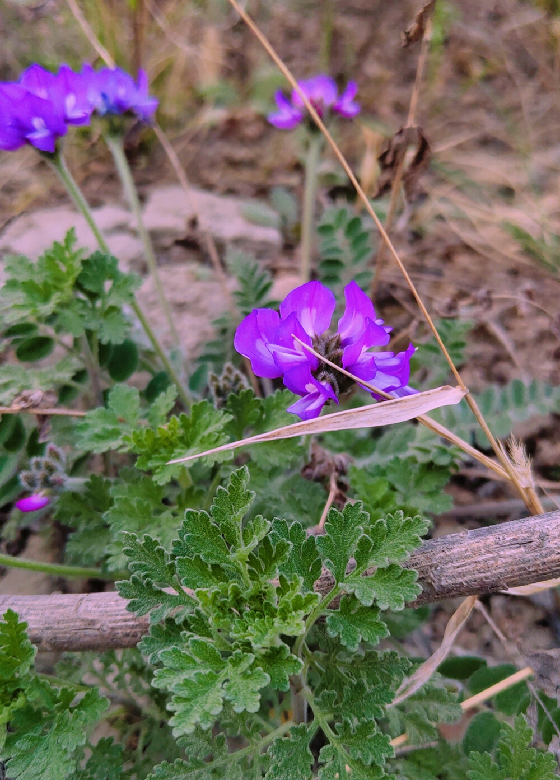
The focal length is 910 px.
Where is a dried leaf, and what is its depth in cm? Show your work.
Pixel: (351, 418)
Edges: (172, 460), (464, 392)
Apparent span = √((464 − 172)² + (460 − 392)²) = 300 px
Real span ≈ 6.3 cm
Depth = focal length × real span / apparent span = 910 × 6.3 / 300 = 19.1 cm
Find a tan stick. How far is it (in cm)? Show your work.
Pixel: (401, 164)
Edges: (373, 300), (434, 3)
Apparent span = √((434 − 373)² + (300 − 3)²) = 303 px
Real span ≈ 8.3 cm
Depth = focal length × real span / apparent span = 910 × 8.3 / 303 = 24.9 cm
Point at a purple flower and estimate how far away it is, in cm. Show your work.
Pixel: (335, 347)
Edges: (236, 331), (409, 363)
Apparent span = √((409 − 236)² + (363 − 331)²) = 176 px
Real span ≈ 3.7 cm
Depth = focal length × real span / apparent span = 910 × 3.7 / 176 = 19.1 cm
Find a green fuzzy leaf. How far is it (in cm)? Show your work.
Pixel: (181, 442)
Edges: (136, 462), (231, 418)
Apparent span = √((231 − 136)² + (462 − 418)²) = 105 px
Real span ≈ 2.4 cm
Depth = focal length × real span / apparent span = 910 × 2.4 / 105 = 20.8 cm
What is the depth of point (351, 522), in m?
0.180
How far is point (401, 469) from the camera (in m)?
0.230
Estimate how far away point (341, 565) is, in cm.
18.0
